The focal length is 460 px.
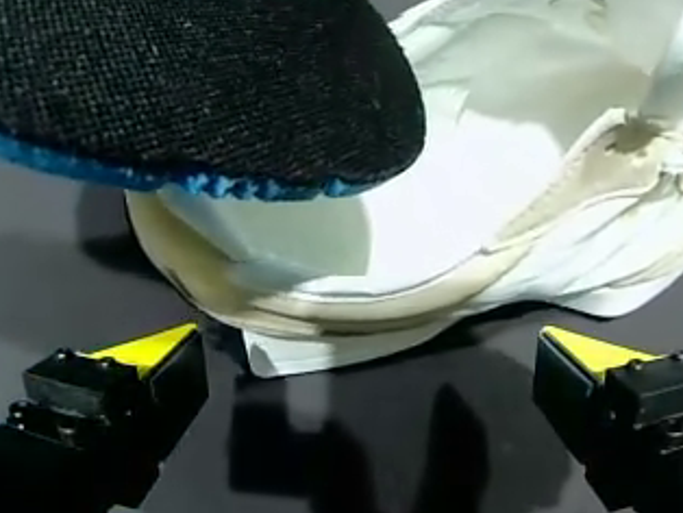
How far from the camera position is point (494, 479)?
0.17 meters

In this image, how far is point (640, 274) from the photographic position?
0.15 meters

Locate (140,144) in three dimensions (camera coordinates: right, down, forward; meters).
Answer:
(-0.022, -0.011, 0.045)

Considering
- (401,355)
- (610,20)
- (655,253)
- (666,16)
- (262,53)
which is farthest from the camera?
(401,355)

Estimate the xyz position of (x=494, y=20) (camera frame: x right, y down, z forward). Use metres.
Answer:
(0.046, -0.070, 0.119)

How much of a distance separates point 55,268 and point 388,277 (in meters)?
0.18

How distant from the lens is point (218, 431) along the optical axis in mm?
179

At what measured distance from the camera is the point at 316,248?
4.40 inches

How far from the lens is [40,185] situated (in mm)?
220

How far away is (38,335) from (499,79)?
0.781 feet

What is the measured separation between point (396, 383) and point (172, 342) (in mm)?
108

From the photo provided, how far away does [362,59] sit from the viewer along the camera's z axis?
84 millimetres

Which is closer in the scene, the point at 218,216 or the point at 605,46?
the point at 218,216

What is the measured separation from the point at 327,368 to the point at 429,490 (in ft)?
0.21

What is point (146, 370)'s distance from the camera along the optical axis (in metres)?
0.08

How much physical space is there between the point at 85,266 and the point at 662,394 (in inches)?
9.01

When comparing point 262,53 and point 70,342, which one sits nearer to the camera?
point 262,53

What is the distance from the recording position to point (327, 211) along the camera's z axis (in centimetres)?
11.6

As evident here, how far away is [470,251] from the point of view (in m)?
0.11

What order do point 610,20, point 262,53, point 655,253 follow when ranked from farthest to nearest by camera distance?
point 655,253 > point 610,20 > point 262,53

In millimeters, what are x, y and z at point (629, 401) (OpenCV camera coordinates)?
(48, 28, 66)

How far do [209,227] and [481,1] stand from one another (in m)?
0.10

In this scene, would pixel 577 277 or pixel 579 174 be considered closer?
pixel 579 174
